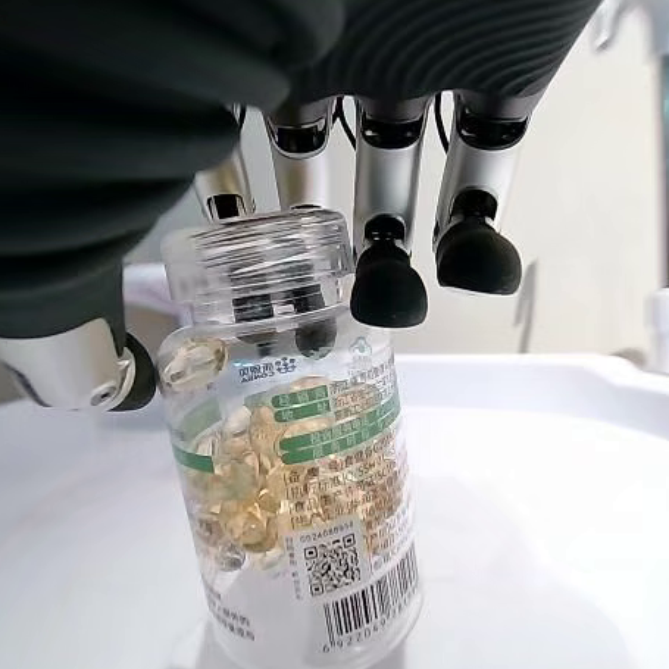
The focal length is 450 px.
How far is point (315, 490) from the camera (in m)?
0.088
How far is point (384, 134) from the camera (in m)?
0.091
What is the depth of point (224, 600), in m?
0.094
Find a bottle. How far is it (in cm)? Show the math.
Location: (294, 463)
Edge pixels: (178, 469), (400, 428)
Size in pixels = sqrt((400 - 178)**2 + (469 - 428)**2) = 226 px
True size ~ 4.5 cm
Depth = focal length * true size / size in pixels = 450 * 4.5 / 226 = 9.0 cm
